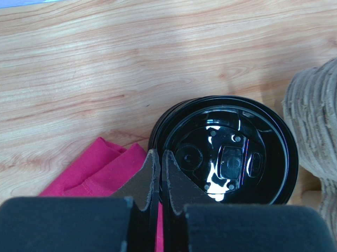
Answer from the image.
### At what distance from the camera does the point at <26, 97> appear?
Roughly 191 mm

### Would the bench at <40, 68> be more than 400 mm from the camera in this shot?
No

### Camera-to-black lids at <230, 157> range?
Roughly 159 mm

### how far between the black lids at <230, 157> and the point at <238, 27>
Roughly 151 mm

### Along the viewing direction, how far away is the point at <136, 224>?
Roughly 40 mm

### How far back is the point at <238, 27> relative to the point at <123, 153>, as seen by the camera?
Roughly 54 mm

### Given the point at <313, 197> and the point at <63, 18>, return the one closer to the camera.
The point at <63, 18>

